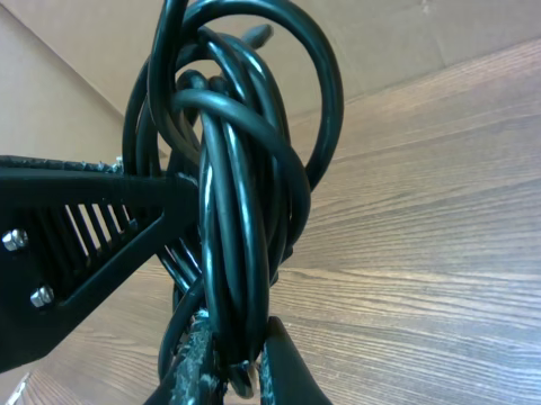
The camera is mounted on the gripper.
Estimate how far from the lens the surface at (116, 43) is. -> Approximately 80.1 cm.
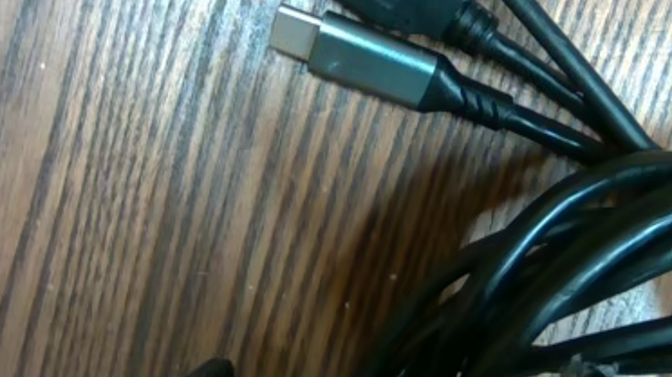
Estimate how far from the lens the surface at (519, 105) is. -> Approximately 10.4 cm.
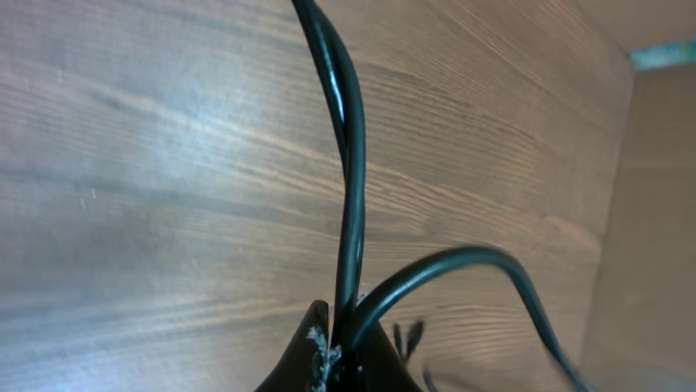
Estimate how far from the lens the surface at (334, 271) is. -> Approximately 40.1 cm.
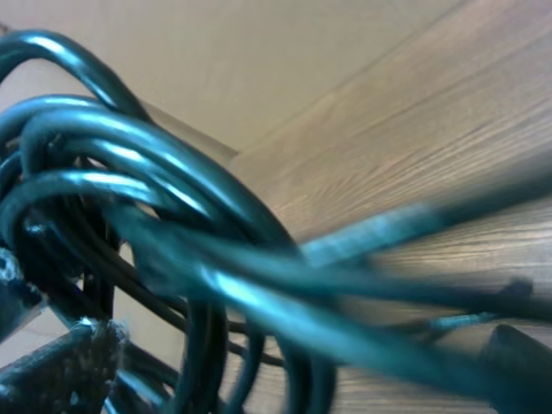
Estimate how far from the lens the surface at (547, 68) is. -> Approximately 40.4 cm.
